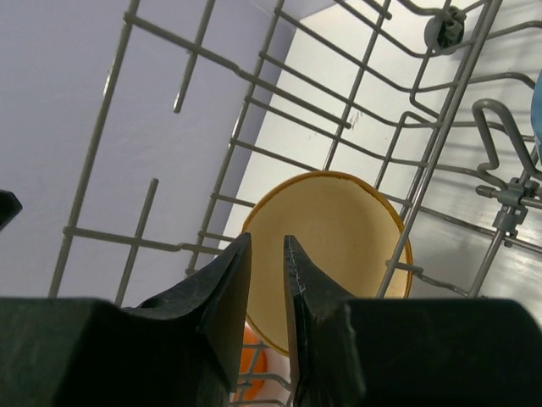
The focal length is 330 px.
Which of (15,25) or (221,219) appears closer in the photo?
(15,25)

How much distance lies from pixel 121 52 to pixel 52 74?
41.6cm

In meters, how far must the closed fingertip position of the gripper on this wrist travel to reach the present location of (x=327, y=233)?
0.076

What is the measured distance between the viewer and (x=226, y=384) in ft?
0.333

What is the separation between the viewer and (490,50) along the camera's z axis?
0.850 ft

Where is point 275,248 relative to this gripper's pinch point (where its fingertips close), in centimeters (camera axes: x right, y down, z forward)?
(0.4, 1.1, 6.1)

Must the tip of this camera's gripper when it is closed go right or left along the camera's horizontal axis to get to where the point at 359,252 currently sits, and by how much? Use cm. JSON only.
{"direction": "right", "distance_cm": 5.8}

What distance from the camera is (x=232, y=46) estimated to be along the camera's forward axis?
0.595 metres

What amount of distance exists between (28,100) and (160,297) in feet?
1.811

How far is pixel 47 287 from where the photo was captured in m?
0.550

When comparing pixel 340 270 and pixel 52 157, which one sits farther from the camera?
pixel 52 157

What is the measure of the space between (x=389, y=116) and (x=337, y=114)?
0.290 ft

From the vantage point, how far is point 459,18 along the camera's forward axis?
0.256 meters

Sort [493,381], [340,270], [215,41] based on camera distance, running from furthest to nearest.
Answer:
[215,41], [340,270], [493,381]

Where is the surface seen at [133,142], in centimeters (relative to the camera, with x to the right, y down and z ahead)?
(-24.1, -10.0, 55.5)

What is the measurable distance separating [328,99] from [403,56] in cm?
11.8

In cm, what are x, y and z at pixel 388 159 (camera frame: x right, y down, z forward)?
(9.0, -3.4, 27.0)

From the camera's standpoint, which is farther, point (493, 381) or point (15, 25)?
point (15, 25)

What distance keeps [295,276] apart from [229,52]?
582mm

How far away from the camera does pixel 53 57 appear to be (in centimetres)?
48.5

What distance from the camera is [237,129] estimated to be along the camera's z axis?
0.224m

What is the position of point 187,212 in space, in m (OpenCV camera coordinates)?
(-0.168, 0.020, 0.623)

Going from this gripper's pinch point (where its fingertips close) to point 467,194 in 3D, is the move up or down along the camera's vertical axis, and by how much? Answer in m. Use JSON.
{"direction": "up", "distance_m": 0.024}

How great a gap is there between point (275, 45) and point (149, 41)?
228mm

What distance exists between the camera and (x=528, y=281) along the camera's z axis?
200 millimetres

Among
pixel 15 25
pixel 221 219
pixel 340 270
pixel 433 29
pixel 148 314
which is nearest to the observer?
pixel 148 314

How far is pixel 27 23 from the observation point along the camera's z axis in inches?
18.27
